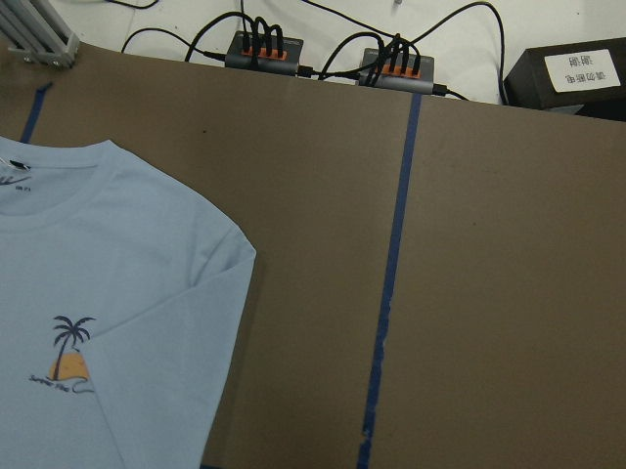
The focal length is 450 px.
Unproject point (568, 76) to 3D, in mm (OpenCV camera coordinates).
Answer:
(298, -184, 529)

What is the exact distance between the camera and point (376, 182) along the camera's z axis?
1.525 feet

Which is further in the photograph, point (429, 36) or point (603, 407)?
point (429, 36)

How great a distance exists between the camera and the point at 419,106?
484mm

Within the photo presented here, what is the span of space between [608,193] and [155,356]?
47.7 cm

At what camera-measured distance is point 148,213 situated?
1.505 ft

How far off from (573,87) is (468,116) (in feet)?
0.50

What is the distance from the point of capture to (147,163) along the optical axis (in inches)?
18.53

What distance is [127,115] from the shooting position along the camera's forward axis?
0.48 meters

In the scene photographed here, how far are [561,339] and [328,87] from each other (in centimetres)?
34.4

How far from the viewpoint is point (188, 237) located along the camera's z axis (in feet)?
1.48

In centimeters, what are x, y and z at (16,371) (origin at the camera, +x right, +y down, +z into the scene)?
(-27.9, 13.0, 42.1)

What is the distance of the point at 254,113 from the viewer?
0.48 m

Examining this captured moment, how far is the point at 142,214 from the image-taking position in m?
0.46

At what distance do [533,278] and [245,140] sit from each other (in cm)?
32.2

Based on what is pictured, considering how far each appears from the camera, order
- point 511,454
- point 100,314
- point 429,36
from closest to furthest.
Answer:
point 511,454 < point 100,314 < point 429,36

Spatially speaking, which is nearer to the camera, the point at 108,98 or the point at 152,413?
the point at 152,413

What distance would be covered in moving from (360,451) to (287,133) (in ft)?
1.04

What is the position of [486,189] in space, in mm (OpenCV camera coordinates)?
(176, -45, 462)

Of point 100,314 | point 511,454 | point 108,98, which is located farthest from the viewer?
point 108,98

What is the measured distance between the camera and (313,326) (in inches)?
16.94

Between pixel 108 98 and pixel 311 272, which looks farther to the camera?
pixel 108 98

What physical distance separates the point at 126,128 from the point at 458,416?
1.435 ft
